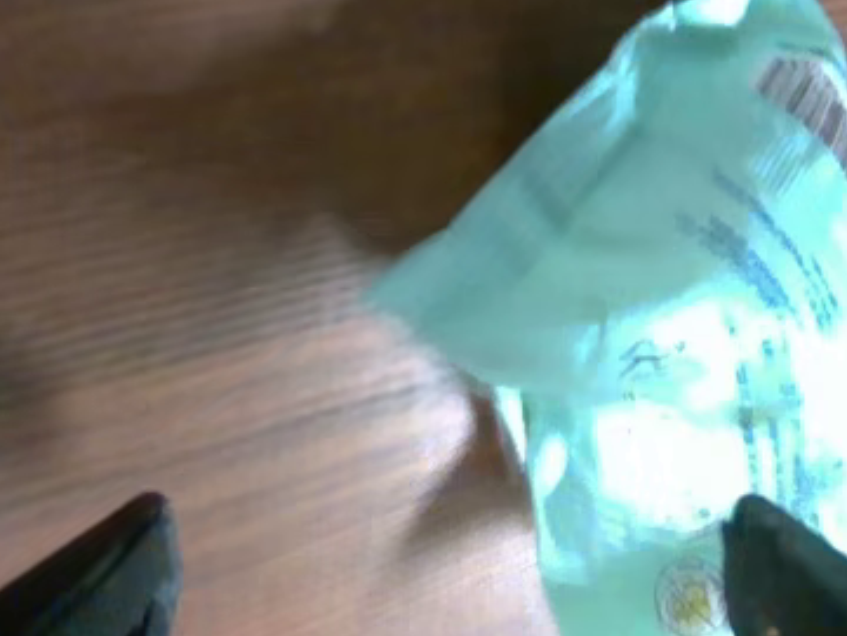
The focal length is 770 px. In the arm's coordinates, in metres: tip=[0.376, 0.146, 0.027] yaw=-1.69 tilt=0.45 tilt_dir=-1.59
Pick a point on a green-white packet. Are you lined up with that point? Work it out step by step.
Green-white packet: at (643, 283)
Going straight down, the gripper lands at: (352, 404)
Offset right in the picture: about 0.029 m
Offset up in the picture: about 0.029 m
Picture right, in the arm's axes = (cos(yaw), sin(yaw)) = (cos(-1.69), sin(-1.69)) = (-0.119, -0.993)
Picture up, in the arm's axes = (-sin(yaw), cos(yaw)) = (0.993, -0.119)
Move = offset right * picture right + offset up * picture up = 0.029 * (-0.119, -0.993) + 0.029 * (0.993, -0.119) = (0.025, -0.032) m
Target = tip + move = (0.376, 0.146) + (0.025, -0.032) = (0.401, 0.114) m
Distance to move = sqrt(0.025^2 + (-0.032)^2) = 0.041 m
Lined up (within 0.02 m)? 0.041 >= 0.02, so no
